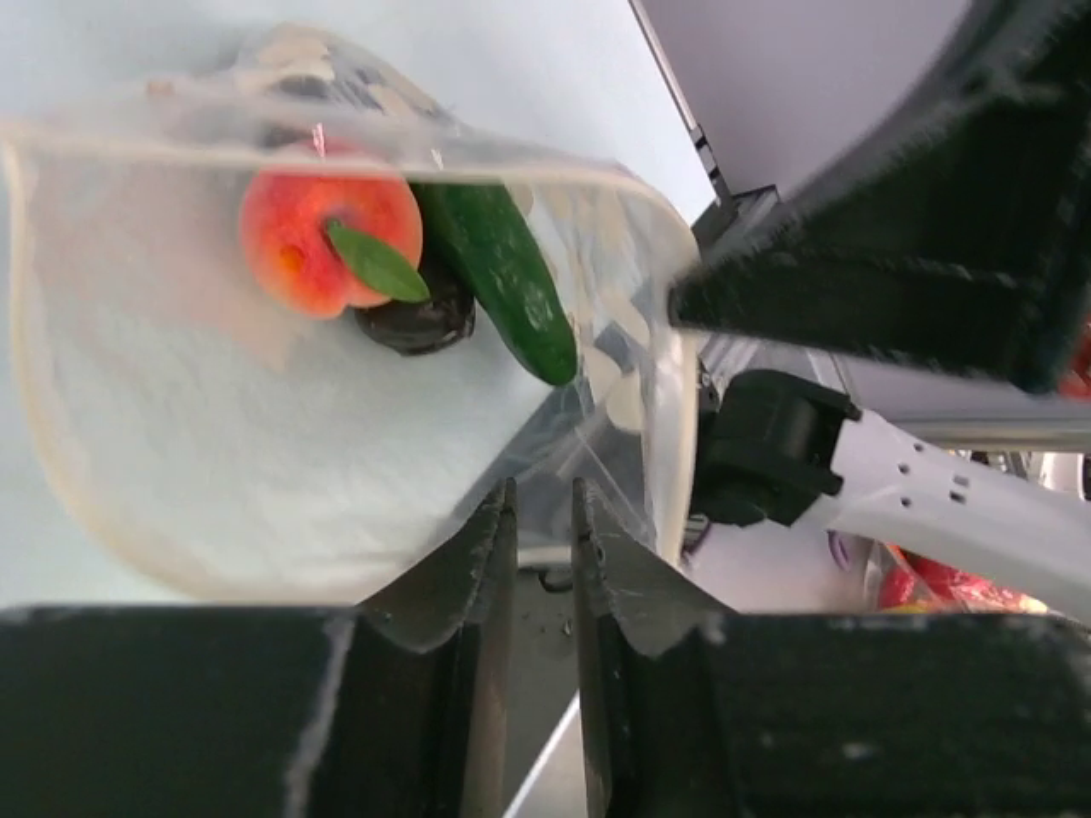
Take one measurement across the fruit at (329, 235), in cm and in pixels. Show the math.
Physical span ~ 5.9 cm
Opposite edges: (325, 318), (333, 177)
Span in the image = sqrt((333 - 325)**2 + (318 - 177)**2) = 141 px
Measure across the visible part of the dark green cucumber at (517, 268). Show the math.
Physical span ~ 3.6 cm
Opposite edges: (474, 293), (542, 255)
Span in the image = sqrt((542 - 474)**2 + (293 - 255)**2) = 78 px
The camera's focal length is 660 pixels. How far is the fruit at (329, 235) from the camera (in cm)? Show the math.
Depth = focal length * physical span / span in the image = 660 * 5.9 / 141 = 27.6 cm
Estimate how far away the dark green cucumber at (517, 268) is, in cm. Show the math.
Depth = focal length * physical span / span in the image = 660 * 3.6 / 78 = 30.5 cm
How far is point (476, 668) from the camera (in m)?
0.065
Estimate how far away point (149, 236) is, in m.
0.282
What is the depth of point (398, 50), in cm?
36.2
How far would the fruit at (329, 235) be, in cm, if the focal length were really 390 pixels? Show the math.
Depth = focal length * physical span / span in the image = 390 * 5.9 / 141 = 16.3 cm
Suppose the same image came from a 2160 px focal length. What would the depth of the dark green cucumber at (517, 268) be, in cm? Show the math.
Depth = focal length * physical span / span in the image = 2160 * 3.6 / 78 = 99.7 cm
